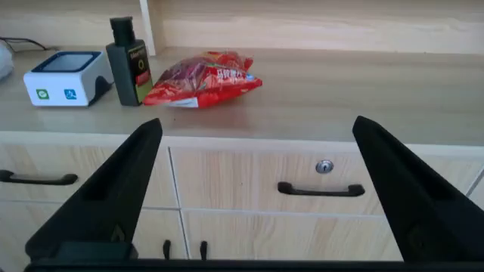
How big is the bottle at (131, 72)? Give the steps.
Real span ~ 13.0 cm
Edge pixels: (118, 17), (139, 104)
Span in the image = sqrt((139 - 118)**2 + (104 - 17)**2) = 89 px
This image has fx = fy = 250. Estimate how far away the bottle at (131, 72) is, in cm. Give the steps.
Distance = focal length * real span / span in the image = 250 * 13.0 / 89 = 36.5 cm
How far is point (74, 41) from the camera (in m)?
0.702
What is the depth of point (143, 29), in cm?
68.3
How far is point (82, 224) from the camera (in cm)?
6.6
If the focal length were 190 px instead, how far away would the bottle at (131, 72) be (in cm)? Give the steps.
Distance = focal length * real span / span in the image = 190 * 13.0 / 89 = 27.8 cm
